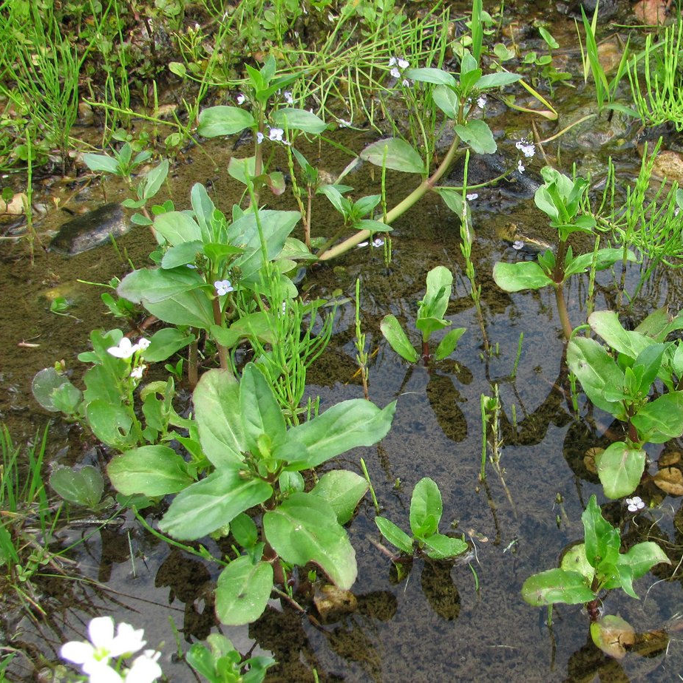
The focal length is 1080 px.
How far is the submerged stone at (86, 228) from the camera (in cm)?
58.9
